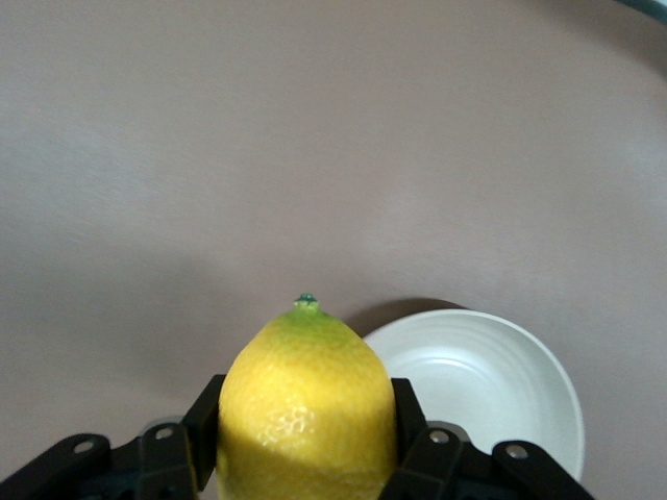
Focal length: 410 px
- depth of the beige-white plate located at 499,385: 27.7 cm
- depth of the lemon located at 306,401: 11.5 cm
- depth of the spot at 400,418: 13.0 cm
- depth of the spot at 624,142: 29.5 cm
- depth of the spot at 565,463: 28.0 cm
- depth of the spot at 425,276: 27.5 cm
